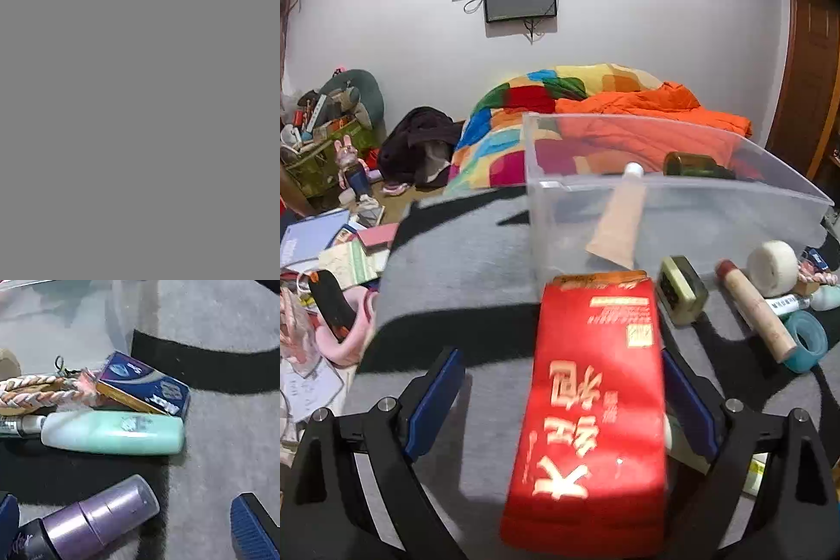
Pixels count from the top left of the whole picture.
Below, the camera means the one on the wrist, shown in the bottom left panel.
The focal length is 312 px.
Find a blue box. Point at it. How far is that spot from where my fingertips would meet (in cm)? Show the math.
Where the fingertips would meet: at (124, 502), depth: about 12.9 cm
Blue box: at (144, 385), depth: about 16.4 cm
Ahead = object depth - fingertip depth = 16.4 - 12.9 = 3.5 cm
Right of the fingertips: about 1.1 cm
Down from the fingertips: about -5.3 cm
Total distance = sqrt(ahead^2 + right^2 + down^2) = sqrt(3.5^2 + 1.1^2 + (-5.3)^2) = 6.4 cm
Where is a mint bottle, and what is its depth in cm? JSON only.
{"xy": [114, 435], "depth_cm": 14.8}
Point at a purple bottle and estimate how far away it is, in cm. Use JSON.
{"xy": [89, 526], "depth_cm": 11.5}
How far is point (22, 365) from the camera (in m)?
0.201
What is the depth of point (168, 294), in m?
0.246
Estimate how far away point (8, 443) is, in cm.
17.4
